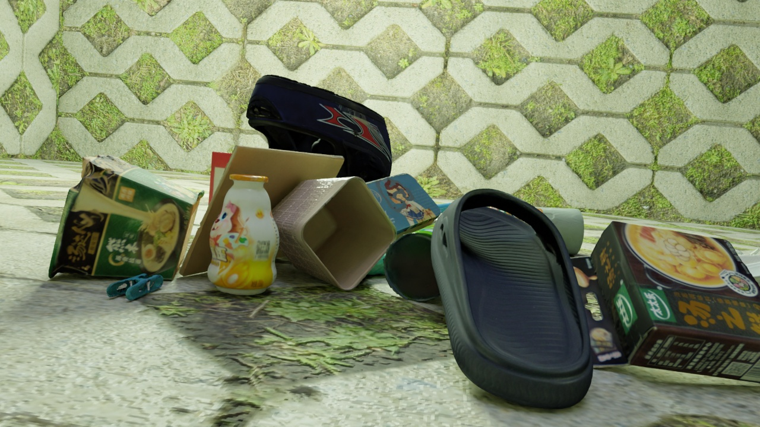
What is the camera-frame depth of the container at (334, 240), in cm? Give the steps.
Edge pixels: (291, 190), (371, 269)
Physical size parallel to the image plane ≈ 12.1 cm
Apparent size = √((371 - 291)² + (269 - 190)²) = 112 px
Focal length ≈ 540 px
Depth = focal length × physical size / apparent size = 540 × 12.1 / 112 = 58.3 cm
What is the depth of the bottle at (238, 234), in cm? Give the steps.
Edge pixels: (248, 175), (240, 295)
Physical size parallel to the image plane ≈ 11.1 cm
Apparent size = √((248 - 240)² + (295 - 175)²) = 120 px
Depth = focal length × physical size / apparent size = 540 × 11.1 / 120 = 50.0 cm
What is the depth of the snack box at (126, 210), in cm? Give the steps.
Edge pixels: (61, 217), (194, 217)
Physical size parallel to the image plane ≈ 13.2 cm
Apparent size = 194 - 61 = 133 px
Depth = focal length × physical size / apparent size = 540 × 13.2 / 133 = 53.6 cm
